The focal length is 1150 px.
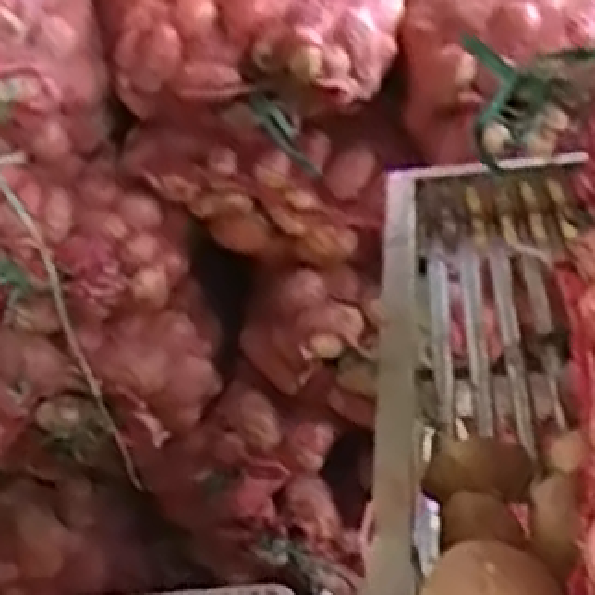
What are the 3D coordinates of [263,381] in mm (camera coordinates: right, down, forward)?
(-48, 120, 1643)

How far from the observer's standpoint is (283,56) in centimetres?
142.0

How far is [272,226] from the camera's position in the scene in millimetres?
1579

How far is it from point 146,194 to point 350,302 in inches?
11.66

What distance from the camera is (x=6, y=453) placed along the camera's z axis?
169.8cm

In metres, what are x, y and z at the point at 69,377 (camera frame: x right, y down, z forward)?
(-0.318, 0.114, 1.627)

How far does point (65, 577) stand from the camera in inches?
74.18

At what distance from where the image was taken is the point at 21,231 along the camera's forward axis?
4.872 feet

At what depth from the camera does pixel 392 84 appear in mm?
1506

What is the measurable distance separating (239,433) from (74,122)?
0.48 metres

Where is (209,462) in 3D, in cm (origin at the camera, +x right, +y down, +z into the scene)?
(-12.6, 23.7, 164.2)

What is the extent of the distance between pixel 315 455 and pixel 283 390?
133 millimetres

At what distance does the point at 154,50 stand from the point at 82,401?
0.48 metres

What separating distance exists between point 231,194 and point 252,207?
0.138ft

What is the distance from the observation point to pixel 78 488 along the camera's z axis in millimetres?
1801

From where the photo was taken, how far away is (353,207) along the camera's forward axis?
4.950ft

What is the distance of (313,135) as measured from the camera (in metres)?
1.47

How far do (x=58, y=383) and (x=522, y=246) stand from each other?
0.73 m
